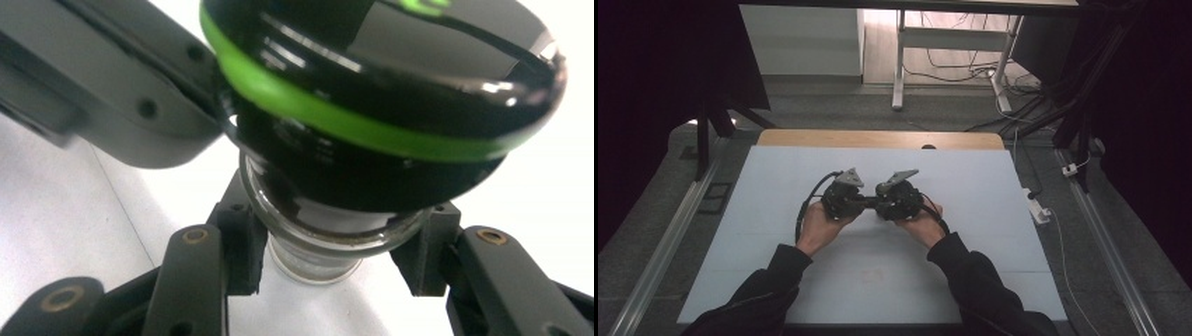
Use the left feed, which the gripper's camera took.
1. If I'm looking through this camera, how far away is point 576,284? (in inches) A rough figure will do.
5 in
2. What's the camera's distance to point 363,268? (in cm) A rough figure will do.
13 cm
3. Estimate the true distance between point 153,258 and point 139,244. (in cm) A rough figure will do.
1 cm
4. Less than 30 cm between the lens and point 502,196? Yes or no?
yes
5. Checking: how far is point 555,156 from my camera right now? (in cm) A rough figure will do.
15 cm
